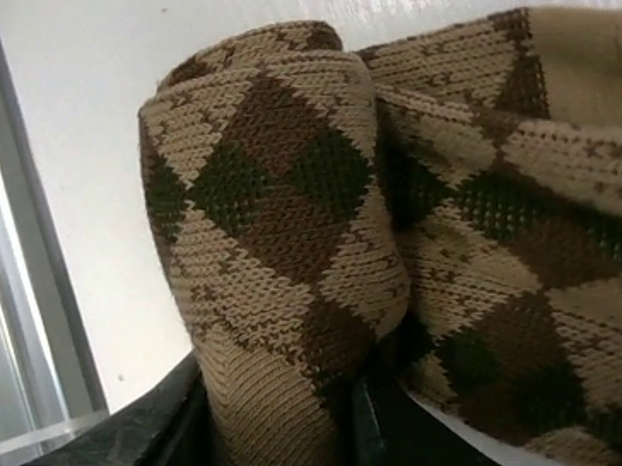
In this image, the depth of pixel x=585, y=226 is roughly 0.110 meters.
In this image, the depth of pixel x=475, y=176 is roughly 0.118 meters.
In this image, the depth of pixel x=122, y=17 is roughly 0.185 meters.
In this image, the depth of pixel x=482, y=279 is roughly 0.117 meters.
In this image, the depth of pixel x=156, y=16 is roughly 0.178 meters.
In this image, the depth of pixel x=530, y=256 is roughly 0.113 meters.
